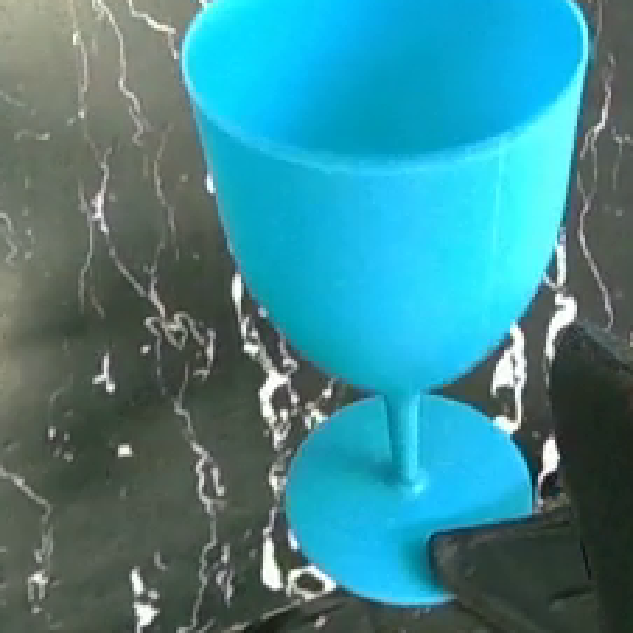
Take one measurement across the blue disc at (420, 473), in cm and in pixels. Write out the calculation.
True size: about 6.5 cm
Edges: (327, 573), (477, 413)
Apparent size = sqrt((477 - 327)^2 + (573 - 413)^2) = 219 px
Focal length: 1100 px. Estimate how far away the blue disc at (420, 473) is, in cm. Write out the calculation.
Depth = focal length * true size / apparent size = 1100 * 6.5 / 219 = 32.6 cm
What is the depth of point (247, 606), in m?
0.494
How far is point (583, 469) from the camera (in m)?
0.133
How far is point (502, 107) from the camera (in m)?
0.249
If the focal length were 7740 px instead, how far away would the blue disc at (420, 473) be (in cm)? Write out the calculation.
Depth = focal length * true size / apparent size = 7740 * 6.5 / 219 = 229.7 cm
